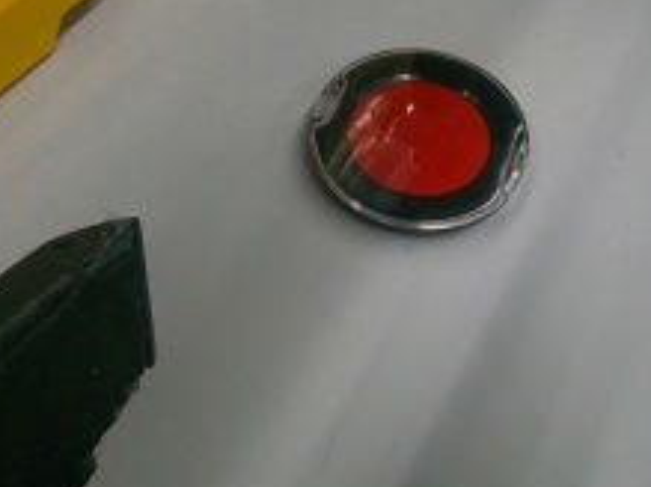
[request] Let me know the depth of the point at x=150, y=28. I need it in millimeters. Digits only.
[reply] 215
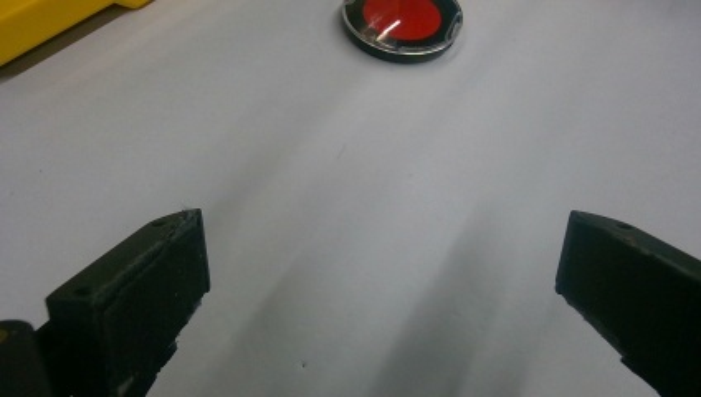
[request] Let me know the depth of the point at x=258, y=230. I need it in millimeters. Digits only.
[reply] 134
